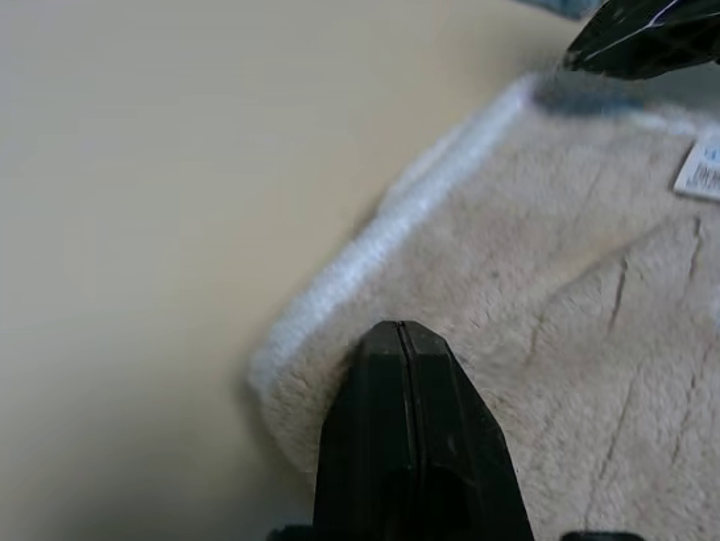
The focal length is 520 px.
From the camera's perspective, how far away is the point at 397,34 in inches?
10.80

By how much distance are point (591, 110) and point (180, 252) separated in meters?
0.18

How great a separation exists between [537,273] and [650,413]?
0.180 feet

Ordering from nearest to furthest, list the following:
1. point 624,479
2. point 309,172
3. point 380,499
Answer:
point 380,499
point 624,479
point 309,172

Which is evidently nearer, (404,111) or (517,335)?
(517,335)

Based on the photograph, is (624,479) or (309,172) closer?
(624,479)

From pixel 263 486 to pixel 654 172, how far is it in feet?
0.62

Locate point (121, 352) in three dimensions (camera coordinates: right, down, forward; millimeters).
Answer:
(-71, 25, 152)

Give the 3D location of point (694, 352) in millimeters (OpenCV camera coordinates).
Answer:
(104, 26, 163)

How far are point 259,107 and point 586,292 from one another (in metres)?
0.15

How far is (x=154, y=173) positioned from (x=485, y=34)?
7.63 inches

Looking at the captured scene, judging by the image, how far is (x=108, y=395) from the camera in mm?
144

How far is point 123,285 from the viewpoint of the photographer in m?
0.17

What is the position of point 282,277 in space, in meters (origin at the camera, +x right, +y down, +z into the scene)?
(-0.026, 0.002, 0.175)

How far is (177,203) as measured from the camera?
0.618 feet

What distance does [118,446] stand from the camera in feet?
0.45

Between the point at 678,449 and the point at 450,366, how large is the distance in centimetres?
7.6

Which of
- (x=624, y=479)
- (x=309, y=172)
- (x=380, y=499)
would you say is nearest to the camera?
(x=380, y=499)

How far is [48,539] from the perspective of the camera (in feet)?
0.40

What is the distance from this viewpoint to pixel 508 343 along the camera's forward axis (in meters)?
0.16

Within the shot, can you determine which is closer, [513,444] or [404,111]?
[513,444]

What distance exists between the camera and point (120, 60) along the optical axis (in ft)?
0.76

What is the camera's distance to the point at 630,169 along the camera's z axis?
0.693 ft
